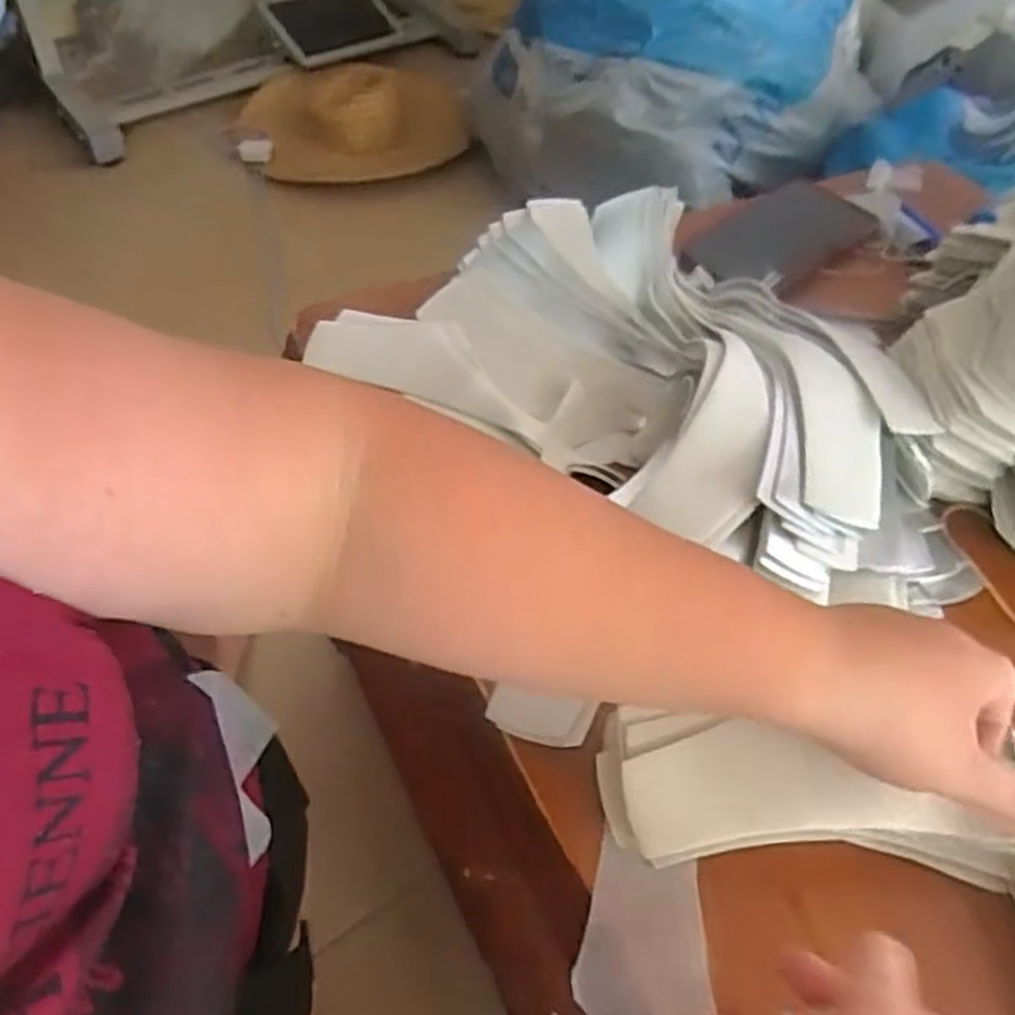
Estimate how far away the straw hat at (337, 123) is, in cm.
147.2
